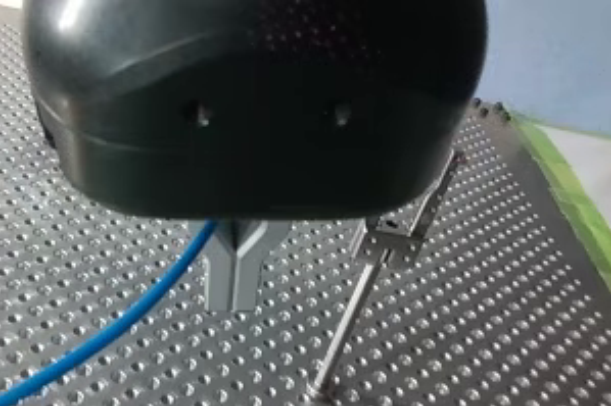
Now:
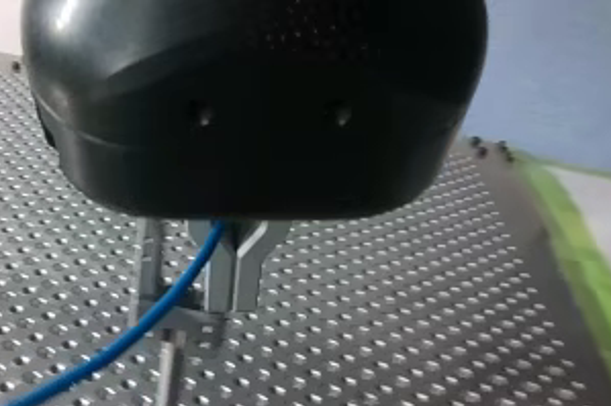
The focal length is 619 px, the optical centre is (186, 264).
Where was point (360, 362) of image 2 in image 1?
[431, 283]
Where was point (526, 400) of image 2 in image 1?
[554, 309]
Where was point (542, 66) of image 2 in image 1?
[531, 35]
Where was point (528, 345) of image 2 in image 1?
[548, 269]
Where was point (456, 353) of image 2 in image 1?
[498, 276]
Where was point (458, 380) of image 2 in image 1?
[504, 295]
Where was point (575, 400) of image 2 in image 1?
[587, 308]
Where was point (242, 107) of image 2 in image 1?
on the gripper
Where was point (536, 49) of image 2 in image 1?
[526, 21]
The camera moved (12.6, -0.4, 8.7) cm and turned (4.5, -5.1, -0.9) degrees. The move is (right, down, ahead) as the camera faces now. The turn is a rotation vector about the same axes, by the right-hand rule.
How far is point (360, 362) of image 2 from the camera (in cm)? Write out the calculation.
In image 1: (431, 283)
Lens distortion: small
With the camera's turn undone = (431, 283) rotated by (-4.5, 5.1, 0.9) degrees = (498, 338)
Shift in x = 498 - 360 = 138 px
Pixels from centre = 498 - 186 = 312 px
Depth = (focal length * move right - pixels from centre * move ahead) / shift = (619 * 12.6 - 312 * 8.7) / 138 = (7799.4 - 2714.4) / 138 = 5085 / 138 = 36.8 cm
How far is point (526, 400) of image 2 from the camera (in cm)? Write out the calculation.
In image 1: (554, 309)
Lens distortion: small
With the camera's turn undone = (554, 309) rotated by (-4.5, 5.1, 0.9) degrees = (636, 369)
Shift in x = 636 - 526 = 110 px
Pixels from centre = 636 - 186 = 450 px
Depth = (focal length * move right - pixels from centre * move ahead) / shift = (619 * 12.6 - 450 * 8.7) / 110 = (7799.4 - 3915) / 110 = 3884.4 / 110 = 35.3 cm
